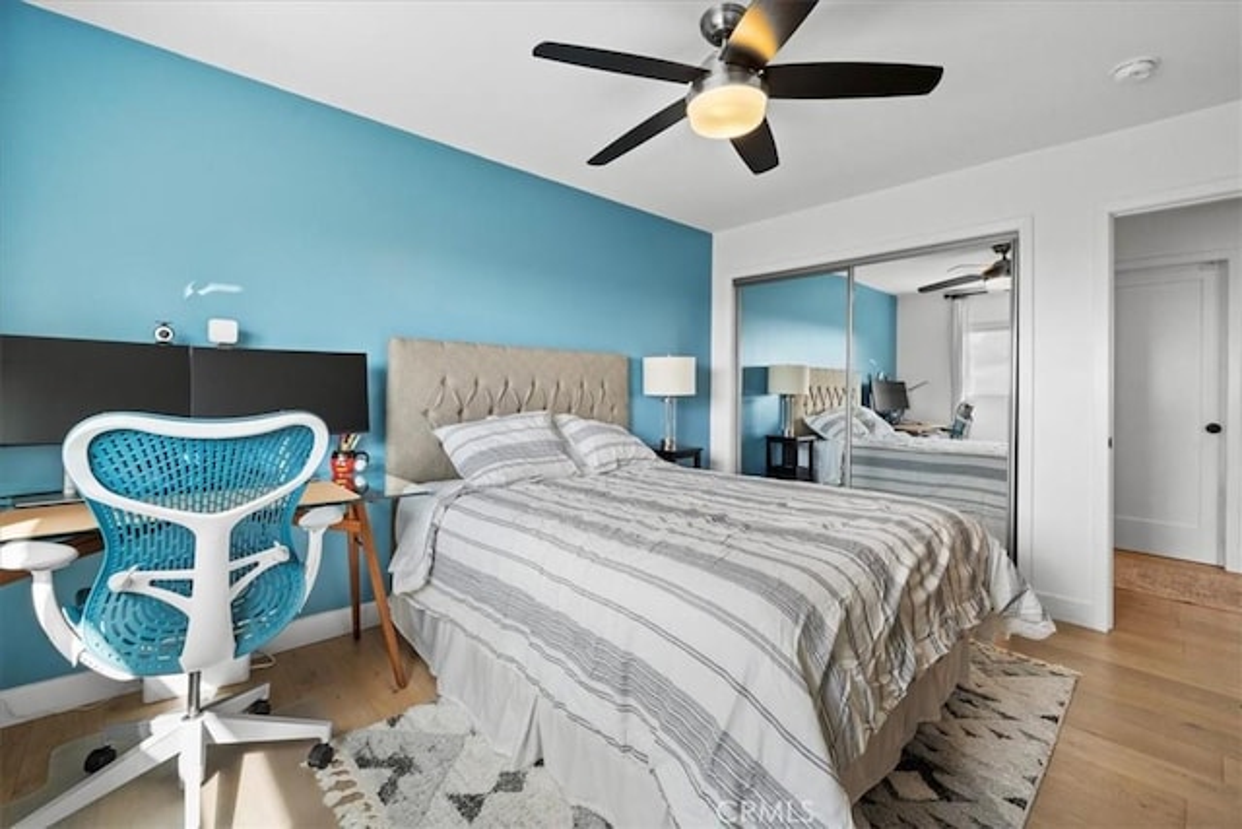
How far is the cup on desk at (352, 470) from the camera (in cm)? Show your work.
Edge pixels: (351, 449), (351, 491)
Physical size ≈ 18.6 cm
Size in the image = 491 - 449 = 42 px
Focal length ≈ 530 px
Distance from the camera = focal length · physical size / size in the image = 530 · 18.6 / 42 = 234.7 cm
